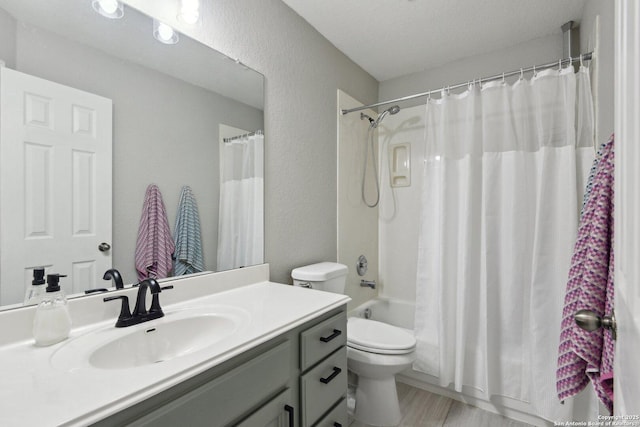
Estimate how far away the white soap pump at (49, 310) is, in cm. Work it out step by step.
Edge pixels: (51, 273), (51, 345)
Physical size ~ 20.0 cm
Size in the image = 345 - 273 = 72 px
Focal length ~ 310 px
Depth = focal length * physical size / size in the image = 310 * 20.0 / 72 = 86.1 cm
